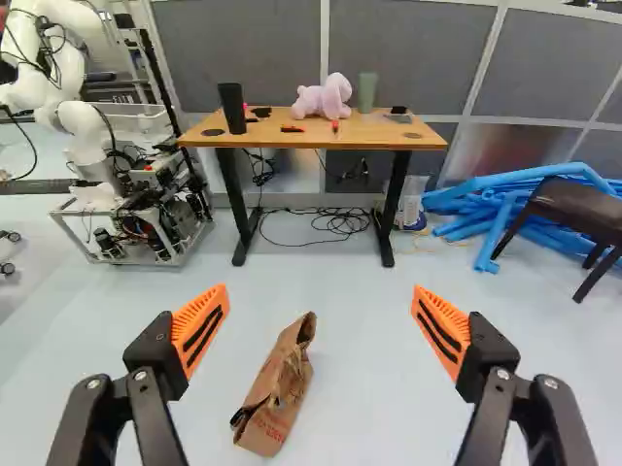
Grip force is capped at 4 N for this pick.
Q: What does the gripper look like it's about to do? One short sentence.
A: It seems to be lining up to pick up the crumpled brown item on the floor.
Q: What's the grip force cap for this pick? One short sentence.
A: The grip force cap is 4 N.
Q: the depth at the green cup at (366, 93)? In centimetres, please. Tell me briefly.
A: 116.4 cm, roughly.
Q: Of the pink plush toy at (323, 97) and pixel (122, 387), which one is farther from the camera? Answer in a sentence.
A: My answer is the pink plush toy at (323, 97).
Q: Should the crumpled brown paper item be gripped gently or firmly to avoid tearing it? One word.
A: Gently
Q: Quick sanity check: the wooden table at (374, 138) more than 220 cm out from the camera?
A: No.
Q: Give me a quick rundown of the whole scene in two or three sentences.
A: A desk with a wooden top and black legs stands against grey panels, with a pink plush toy, cup-like containers and small items on it. A white robot arm on a metal frame is to the left, and blue tubing and a dark chair are to the right. A crumpled brown paper item lies on the pale floor between two orange gripper fingers.
